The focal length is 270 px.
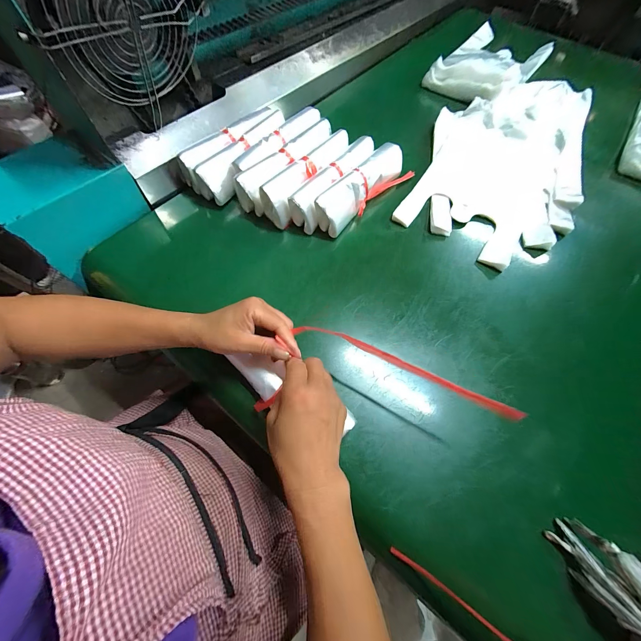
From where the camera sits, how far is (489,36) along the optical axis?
73.1cm

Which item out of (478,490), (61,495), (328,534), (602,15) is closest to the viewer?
(61,495)

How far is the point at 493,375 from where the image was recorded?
36.2cm

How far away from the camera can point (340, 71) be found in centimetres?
61.3

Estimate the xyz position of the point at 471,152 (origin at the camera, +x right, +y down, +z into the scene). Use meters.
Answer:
(0.284, -0.317, 0.511)

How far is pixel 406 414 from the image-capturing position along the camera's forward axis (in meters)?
0.338

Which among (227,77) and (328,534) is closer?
(328,534)

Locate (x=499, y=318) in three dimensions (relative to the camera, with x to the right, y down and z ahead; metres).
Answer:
(0.264, -0.004, 0.399)

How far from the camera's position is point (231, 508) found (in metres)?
0.310

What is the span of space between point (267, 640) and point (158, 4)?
75.8 centimetres

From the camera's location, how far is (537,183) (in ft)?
1.615

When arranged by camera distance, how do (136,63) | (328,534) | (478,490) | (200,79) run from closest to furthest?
(328,534) → (478,490) → (136,63) → (200,79)

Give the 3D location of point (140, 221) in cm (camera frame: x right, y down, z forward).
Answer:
(-31.3, -17.2, 47.0)

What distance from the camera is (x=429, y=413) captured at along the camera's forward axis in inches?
13.31

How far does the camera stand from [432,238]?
18.28 inches

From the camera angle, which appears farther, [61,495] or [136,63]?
[136,63]

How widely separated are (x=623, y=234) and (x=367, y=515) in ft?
2.096

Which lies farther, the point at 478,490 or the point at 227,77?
the point at 227,77

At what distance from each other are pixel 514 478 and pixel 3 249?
4.995 feet

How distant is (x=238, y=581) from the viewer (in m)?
0.278

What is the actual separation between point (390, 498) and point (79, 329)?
0.380m

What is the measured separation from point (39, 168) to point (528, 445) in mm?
747

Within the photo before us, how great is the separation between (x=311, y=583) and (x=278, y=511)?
20.7cm
